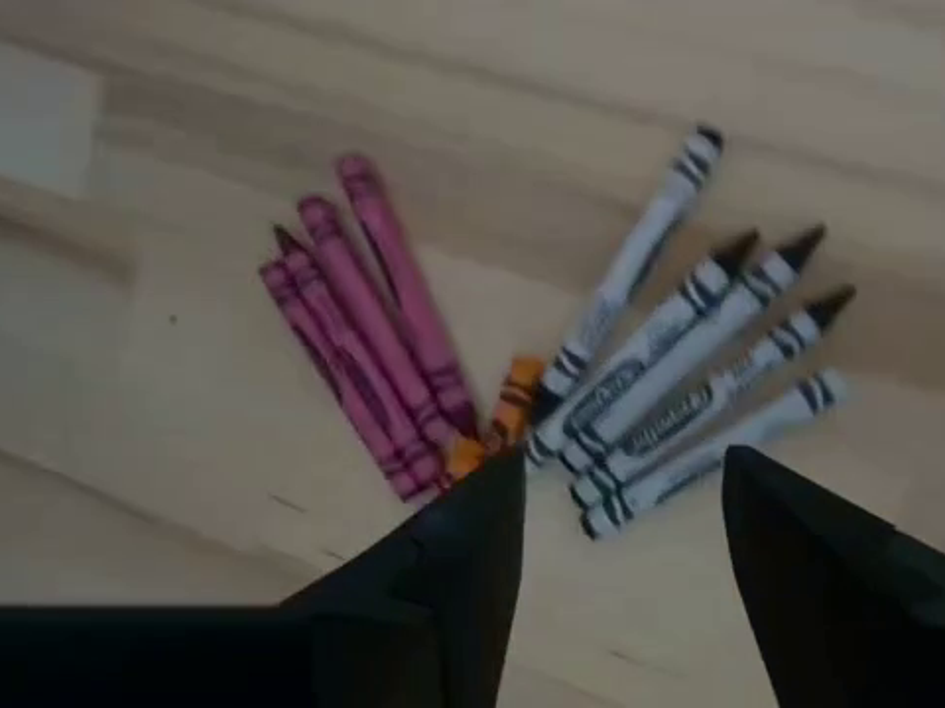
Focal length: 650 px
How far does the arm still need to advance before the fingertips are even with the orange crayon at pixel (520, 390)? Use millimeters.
71 millimeters or so.

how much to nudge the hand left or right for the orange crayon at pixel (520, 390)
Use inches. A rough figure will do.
Looks like 1 inch left.

